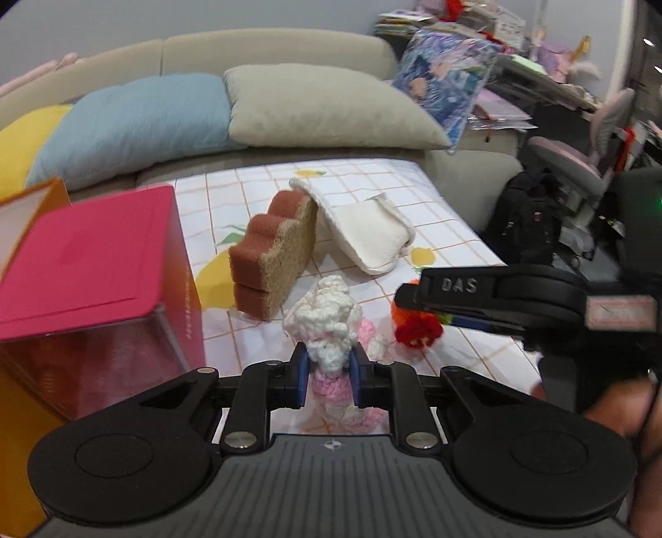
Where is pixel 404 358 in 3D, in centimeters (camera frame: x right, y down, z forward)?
(5.8, 6.6, 24.1)

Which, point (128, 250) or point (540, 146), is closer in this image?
point (128, 250)

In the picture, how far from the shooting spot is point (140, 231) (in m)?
0.142

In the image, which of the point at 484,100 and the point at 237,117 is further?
the point at 484,100

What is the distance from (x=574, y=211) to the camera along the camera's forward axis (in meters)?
1.240

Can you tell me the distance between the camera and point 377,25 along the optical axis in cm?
109.7

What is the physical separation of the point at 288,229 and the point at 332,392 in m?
0.130

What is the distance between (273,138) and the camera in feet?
1.548

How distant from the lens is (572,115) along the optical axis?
121.6 centimetres

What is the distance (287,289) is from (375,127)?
0.402m

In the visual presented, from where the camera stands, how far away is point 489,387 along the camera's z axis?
0.080m

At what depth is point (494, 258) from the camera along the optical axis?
0.354 meters

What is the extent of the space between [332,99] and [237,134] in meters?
0.186

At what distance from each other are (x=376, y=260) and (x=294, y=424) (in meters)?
0.182

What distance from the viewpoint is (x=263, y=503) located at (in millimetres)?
42

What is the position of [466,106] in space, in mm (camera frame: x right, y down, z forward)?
(334, -425, 634)

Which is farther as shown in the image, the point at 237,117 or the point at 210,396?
the point at 237,117

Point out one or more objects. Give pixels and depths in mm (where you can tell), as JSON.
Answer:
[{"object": "white mitt", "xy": [366, 231], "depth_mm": 329}, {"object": "pink box", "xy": [91, 265], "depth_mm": 120}, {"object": "lemon-print cloth", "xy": [364, 177], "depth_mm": 468}, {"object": "orange box", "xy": [25, 206]}, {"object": "brown sponge", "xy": [274, 258], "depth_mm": 215}]
